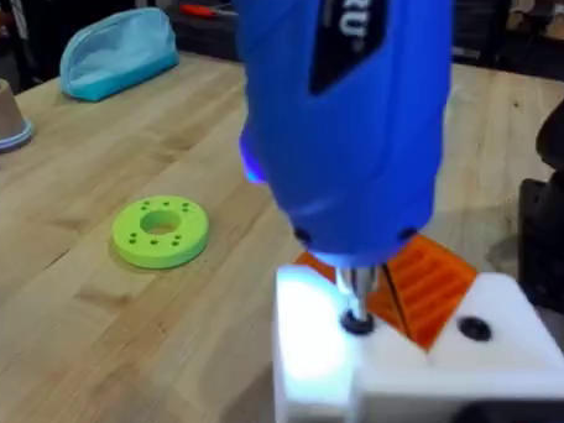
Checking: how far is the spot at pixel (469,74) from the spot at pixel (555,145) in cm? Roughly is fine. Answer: 51cm
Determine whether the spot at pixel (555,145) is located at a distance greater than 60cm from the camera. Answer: No
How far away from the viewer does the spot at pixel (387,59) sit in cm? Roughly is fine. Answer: 8cm
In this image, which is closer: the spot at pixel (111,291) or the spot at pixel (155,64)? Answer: The spot at pixel (111,291)
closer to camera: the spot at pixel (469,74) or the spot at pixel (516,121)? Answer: The spot at pixel (516,121)
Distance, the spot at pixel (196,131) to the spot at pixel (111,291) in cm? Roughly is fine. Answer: 29cm
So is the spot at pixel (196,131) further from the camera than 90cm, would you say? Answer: No
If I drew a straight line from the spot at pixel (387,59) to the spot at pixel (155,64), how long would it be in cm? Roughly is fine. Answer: 71cm
